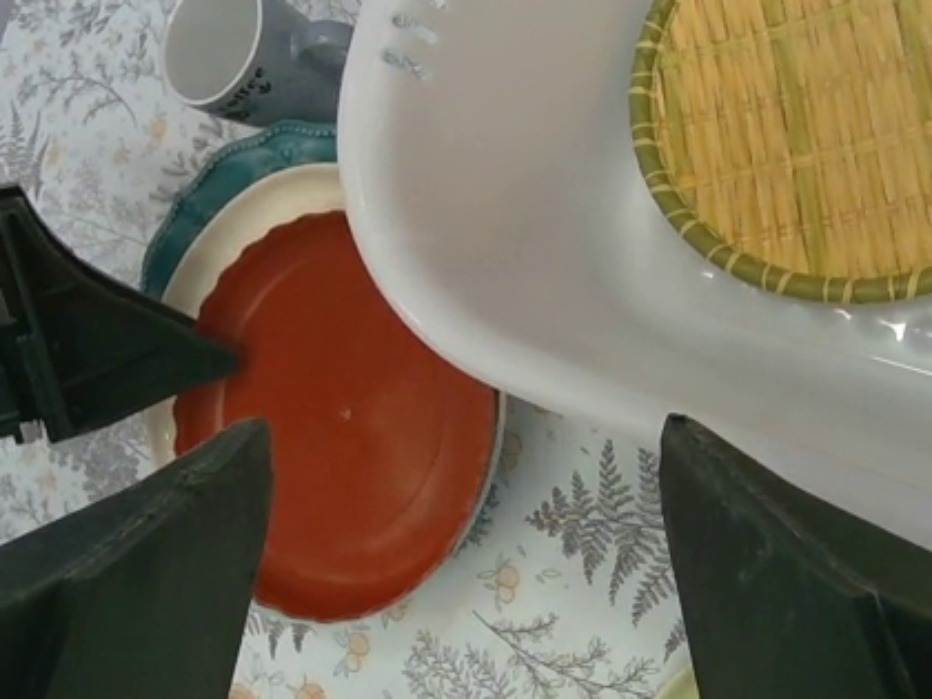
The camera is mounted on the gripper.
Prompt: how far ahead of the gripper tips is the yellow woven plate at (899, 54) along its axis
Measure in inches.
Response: 7.9 inches forward.

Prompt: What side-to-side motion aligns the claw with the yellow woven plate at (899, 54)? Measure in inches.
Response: Roughly 6.2 inches right.

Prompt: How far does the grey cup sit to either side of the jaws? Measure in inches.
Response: That's 4.1 inches left.

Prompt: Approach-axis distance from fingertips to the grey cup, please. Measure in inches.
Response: The grey cup is 10.5 inches ahead.

